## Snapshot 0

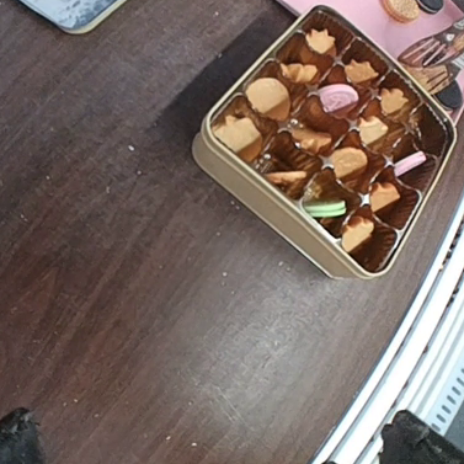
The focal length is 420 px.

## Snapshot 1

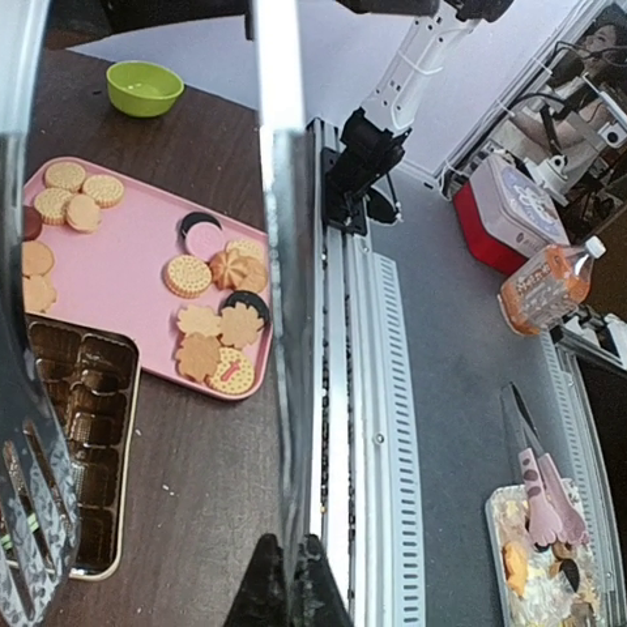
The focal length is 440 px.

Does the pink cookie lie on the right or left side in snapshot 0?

right

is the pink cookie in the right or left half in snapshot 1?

left

